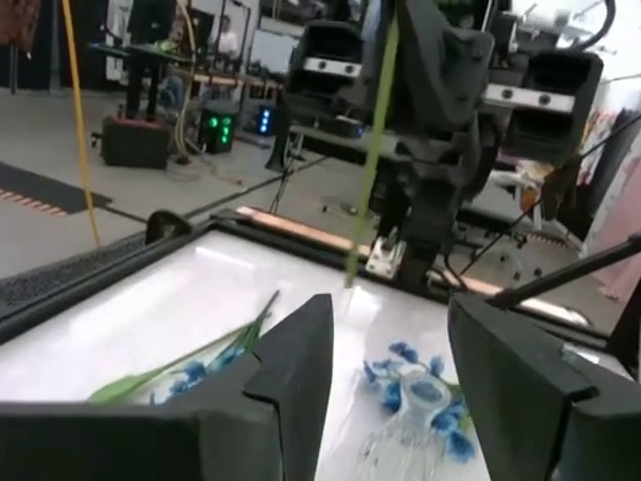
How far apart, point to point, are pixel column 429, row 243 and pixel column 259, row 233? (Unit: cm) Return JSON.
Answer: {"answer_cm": 30.6}
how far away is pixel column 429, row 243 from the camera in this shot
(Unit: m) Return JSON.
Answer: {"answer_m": 0.724}
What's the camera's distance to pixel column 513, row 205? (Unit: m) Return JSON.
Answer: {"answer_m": 1.445}
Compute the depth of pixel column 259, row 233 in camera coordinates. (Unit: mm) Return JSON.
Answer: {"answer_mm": 804}
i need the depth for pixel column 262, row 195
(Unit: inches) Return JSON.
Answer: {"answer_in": 162.3}
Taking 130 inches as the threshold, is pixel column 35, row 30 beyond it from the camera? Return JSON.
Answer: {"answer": true}
